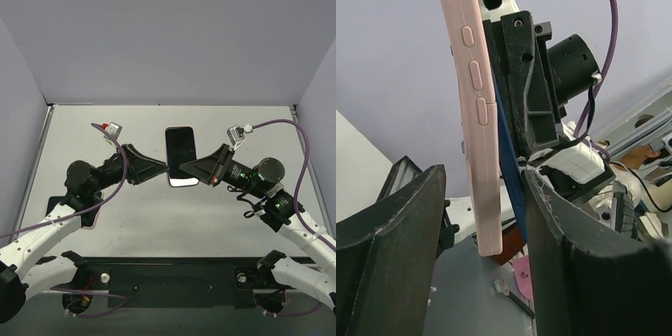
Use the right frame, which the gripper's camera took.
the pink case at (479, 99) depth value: 12 centimetres
